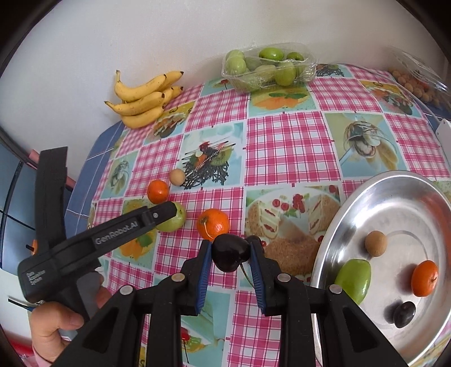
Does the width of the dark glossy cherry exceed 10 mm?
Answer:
yes
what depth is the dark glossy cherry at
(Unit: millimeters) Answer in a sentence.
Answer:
I'd estimate 111 mm.
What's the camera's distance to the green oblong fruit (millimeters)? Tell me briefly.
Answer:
About 108 mm from the camera.
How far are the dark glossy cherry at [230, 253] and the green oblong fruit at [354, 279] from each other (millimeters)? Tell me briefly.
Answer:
About 112 mm, straight-line.
